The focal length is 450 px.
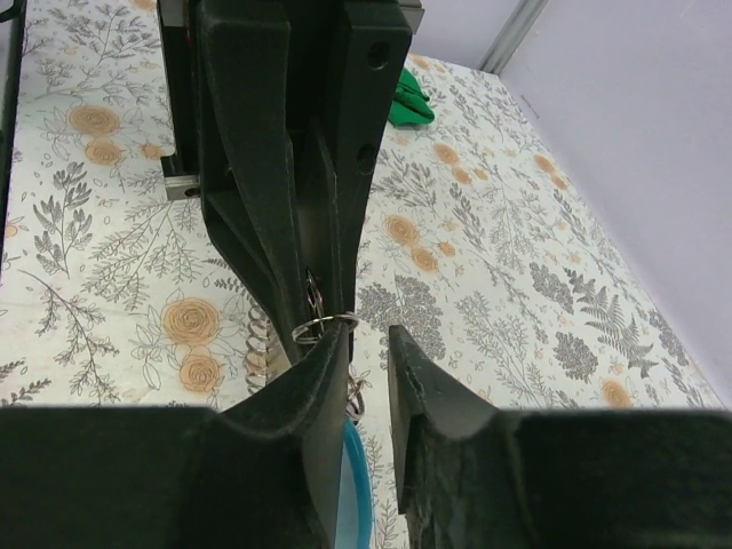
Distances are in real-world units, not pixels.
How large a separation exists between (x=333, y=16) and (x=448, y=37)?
0.761 meters

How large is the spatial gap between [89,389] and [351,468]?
0.215 meters

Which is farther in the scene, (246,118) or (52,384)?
(52,384)

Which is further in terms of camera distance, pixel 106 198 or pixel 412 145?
pixel 412 145

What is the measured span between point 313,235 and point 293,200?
0.078 ft

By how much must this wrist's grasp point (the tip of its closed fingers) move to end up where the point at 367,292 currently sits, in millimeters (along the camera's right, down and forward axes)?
(-1, -7, 260)

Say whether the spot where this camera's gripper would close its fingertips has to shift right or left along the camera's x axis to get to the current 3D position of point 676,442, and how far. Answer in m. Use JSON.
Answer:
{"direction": "right", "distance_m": 0.023}

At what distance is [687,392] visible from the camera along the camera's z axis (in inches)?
20.64

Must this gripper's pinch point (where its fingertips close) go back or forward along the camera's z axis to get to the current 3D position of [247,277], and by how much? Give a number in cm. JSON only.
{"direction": "forward", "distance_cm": 3.4}

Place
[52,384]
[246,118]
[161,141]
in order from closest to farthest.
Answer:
[246,118] < [52,384] < [161,141]

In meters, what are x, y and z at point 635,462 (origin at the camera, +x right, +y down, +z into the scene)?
(0.019, 0.013, 0.032)

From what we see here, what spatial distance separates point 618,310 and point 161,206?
53.1 centimetres

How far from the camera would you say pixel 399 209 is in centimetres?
49.4

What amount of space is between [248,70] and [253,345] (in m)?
0.248

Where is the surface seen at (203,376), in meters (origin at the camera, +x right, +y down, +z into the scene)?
(-0.115, 0.067, 0.307)

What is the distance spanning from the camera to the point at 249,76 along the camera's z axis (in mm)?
117

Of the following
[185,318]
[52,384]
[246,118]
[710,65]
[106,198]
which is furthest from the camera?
[710,65]

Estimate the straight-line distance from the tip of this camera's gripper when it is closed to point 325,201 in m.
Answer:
0.047

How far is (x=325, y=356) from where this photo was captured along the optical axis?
111mm

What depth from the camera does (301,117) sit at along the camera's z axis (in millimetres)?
152

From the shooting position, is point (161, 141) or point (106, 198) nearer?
point (106, 198)

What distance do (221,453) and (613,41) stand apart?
0.817 m

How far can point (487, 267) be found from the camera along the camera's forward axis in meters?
0.501

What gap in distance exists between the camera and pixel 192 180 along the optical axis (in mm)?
182

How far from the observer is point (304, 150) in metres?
0.159

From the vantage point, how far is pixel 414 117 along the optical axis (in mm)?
583

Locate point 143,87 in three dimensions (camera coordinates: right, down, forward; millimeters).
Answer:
(-224, -190, 439)
